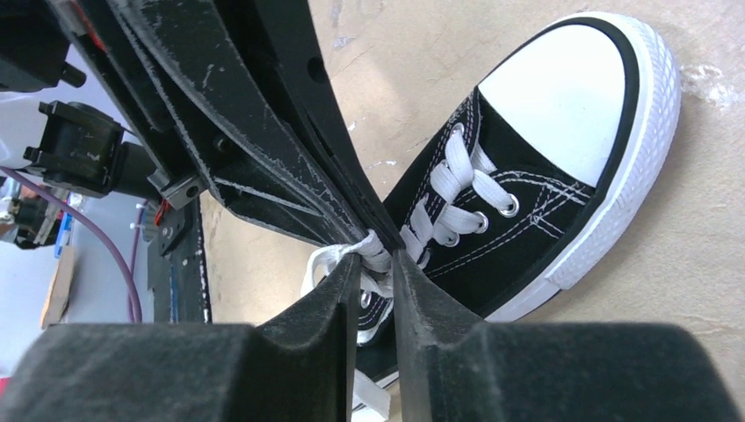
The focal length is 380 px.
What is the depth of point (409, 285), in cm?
10.4
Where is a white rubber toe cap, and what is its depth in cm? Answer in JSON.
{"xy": [552, 90], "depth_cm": 14.0}
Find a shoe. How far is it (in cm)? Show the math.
Position in the image: (513, 201)
Opposite edges: (470, 94), (626, 227)
Apparent size = √((626 − 470)² + (227 − 94)²) = 205 px
True size ≈ 7.9 cm
Distance from the camera = focal length × true size ÷ apparent size = 380 × 7.9 ÷ 205 = 14.6 cm
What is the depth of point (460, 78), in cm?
22.1
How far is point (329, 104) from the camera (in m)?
0.14
